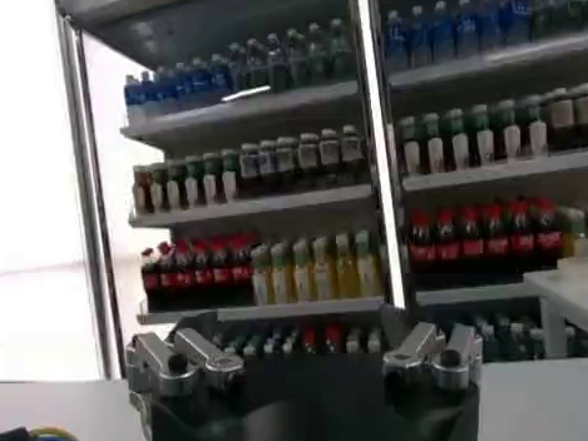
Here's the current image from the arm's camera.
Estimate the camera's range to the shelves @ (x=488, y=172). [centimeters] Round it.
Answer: 126
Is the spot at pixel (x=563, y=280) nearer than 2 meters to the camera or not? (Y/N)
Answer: Y
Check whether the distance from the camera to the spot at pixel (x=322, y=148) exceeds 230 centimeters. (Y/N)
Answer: N
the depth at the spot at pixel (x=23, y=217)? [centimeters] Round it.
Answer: 242
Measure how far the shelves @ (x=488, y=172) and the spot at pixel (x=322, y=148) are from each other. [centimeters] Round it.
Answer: 52
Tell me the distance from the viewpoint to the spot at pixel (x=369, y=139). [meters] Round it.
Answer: 1.21
